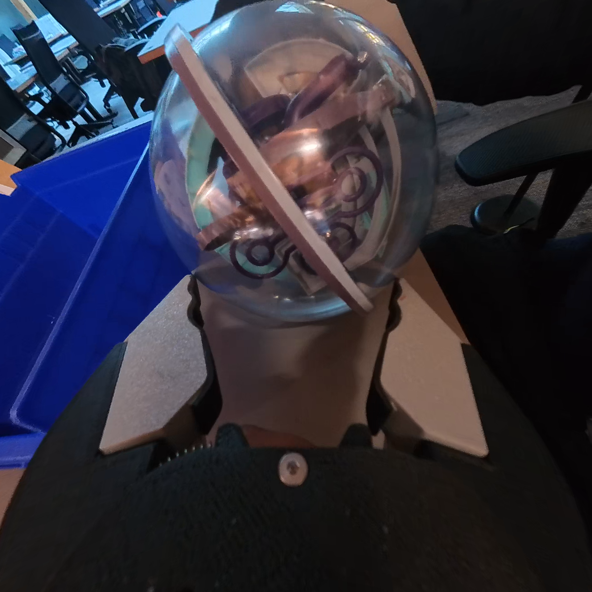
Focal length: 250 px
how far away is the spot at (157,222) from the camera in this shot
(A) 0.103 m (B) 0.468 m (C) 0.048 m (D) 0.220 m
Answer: (D) 0.220 m
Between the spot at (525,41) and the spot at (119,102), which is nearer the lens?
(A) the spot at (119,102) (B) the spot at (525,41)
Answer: (B) the spot at (525,41)
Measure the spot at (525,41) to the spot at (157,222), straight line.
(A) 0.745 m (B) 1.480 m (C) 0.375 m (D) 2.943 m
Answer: (C) 0.375 m
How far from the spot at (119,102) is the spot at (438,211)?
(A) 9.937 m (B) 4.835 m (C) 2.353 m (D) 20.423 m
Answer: (B) 4.835 m
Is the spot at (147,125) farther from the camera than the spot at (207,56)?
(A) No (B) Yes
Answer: (B) Yes
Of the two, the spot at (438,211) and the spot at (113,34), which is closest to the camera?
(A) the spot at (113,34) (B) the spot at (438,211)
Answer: (B) the spot at (438,211)
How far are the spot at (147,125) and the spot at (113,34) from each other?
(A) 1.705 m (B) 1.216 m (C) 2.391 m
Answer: (C) 2.391 m
